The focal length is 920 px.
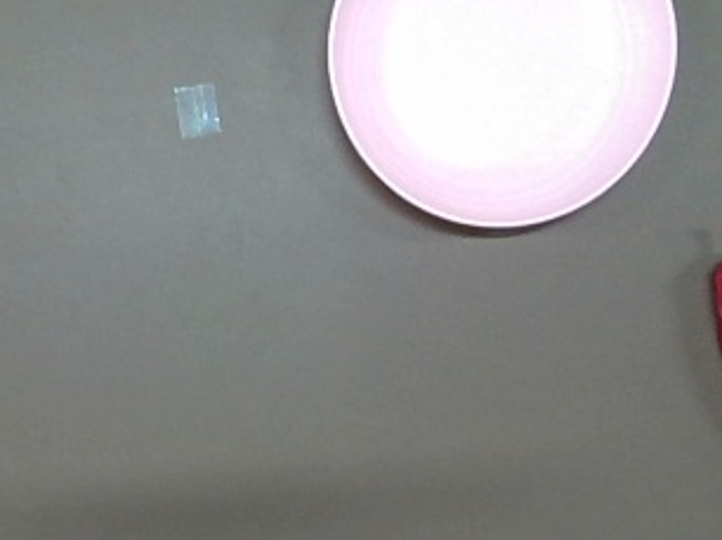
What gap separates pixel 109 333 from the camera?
0.54 meters

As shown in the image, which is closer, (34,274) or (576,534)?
(34,274)

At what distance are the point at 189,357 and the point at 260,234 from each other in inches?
3.37

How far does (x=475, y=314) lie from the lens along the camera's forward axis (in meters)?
0.57

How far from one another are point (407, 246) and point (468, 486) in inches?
6.00

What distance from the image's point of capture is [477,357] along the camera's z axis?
0.57m

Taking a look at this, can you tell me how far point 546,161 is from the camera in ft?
1.86

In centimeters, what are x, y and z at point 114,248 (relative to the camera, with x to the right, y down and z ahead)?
(-14.9, -1.3, 54.4)

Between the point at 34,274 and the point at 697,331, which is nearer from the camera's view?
the point at 34,274

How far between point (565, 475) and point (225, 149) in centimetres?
28.7

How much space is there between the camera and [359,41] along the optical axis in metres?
0.54

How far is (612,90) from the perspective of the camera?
0.57 metres

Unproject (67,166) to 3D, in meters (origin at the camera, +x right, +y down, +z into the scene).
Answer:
(-0.177, -0.063, 0.541)

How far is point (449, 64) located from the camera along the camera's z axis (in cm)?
56.4

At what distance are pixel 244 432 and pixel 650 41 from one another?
12.86 inches

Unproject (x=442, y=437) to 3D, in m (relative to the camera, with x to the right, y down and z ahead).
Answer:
(0.049, 0.103, 0.565)

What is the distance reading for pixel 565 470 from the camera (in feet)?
1.88

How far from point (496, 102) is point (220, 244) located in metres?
0.18

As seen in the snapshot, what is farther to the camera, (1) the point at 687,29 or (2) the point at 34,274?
(1) the point at 687,29

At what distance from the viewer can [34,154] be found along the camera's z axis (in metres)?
0.54

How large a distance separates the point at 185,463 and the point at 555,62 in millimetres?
324
